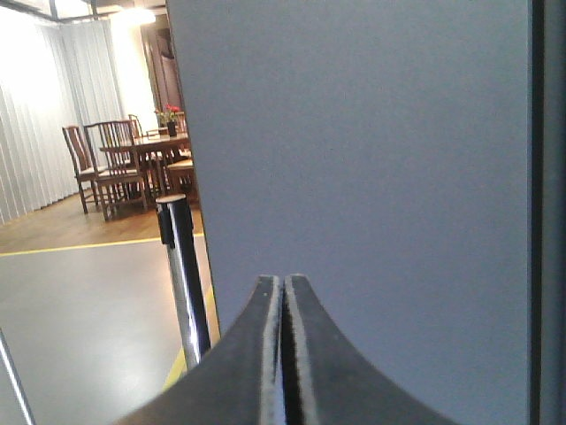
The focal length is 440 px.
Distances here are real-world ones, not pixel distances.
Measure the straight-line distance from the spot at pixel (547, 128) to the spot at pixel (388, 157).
I get 16.6 centimetres.
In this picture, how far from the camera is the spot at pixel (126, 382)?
It's roughly 176.1 centimetres from the lens.
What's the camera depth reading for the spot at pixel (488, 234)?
Approximately 50.1 centimetres.
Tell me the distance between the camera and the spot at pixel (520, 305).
52.3 centimetres, roughly.
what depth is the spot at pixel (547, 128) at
Approximately 46.5 centimetres.
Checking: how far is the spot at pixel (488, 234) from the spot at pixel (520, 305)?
Estimated: 10.1 centimetres.
